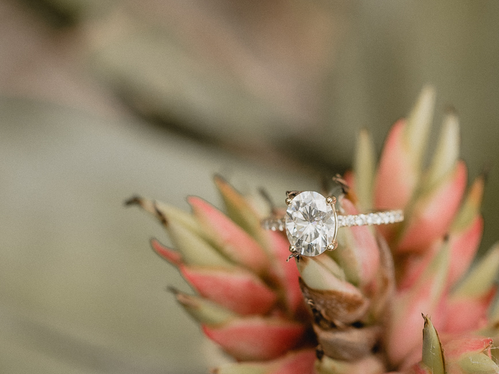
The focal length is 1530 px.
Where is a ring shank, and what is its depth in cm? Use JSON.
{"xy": [346, 220], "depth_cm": 19.7}
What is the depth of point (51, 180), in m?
0.32
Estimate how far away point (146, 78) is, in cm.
35.0
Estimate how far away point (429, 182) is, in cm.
21.9
